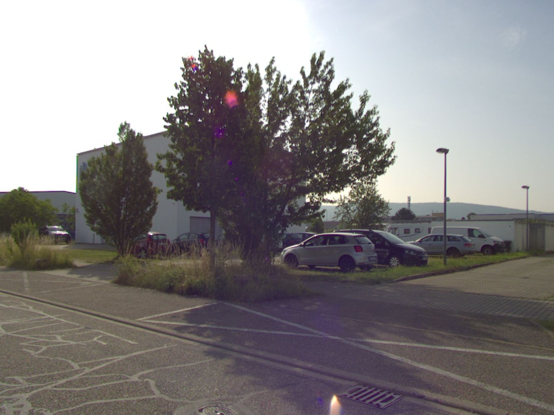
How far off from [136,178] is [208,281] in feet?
38.9

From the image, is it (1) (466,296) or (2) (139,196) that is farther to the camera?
(2) (139,196)

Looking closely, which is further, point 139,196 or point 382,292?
point 139,196

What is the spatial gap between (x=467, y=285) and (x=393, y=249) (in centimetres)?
525

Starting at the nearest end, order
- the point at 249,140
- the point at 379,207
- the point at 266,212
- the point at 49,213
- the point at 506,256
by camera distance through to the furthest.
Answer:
1. the point at 249,140
2. the point at 266,212
3. the point at 506,256
4. the point at 49,213
5. the point at 379,207

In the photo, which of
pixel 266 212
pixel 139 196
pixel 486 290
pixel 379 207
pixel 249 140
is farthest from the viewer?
pixel 379 207

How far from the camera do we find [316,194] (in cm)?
1428

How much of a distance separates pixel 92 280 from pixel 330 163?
8496mm

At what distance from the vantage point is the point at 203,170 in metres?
9.87

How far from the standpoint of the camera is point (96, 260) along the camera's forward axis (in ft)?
74.4

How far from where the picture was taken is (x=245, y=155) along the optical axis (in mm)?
10942

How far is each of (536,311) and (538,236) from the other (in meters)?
33.2

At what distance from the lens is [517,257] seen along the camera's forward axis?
27.3 m

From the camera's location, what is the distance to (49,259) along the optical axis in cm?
1718

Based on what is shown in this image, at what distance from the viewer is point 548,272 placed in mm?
17459

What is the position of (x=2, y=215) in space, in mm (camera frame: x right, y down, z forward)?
(-30124, 840, 44934)

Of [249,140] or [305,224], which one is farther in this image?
[305,224]

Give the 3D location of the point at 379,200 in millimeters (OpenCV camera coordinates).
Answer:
(15197, -1026, 64279)

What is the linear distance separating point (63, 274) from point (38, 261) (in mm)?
2058

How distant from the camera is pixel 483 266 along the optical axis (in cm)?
2043

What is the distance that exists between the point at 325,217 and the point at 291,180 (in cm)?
213

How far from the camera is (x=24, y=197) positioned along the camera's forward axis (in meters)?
47.3

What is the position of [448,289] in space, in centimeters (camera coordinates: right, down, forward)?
(439, 205, 1117)
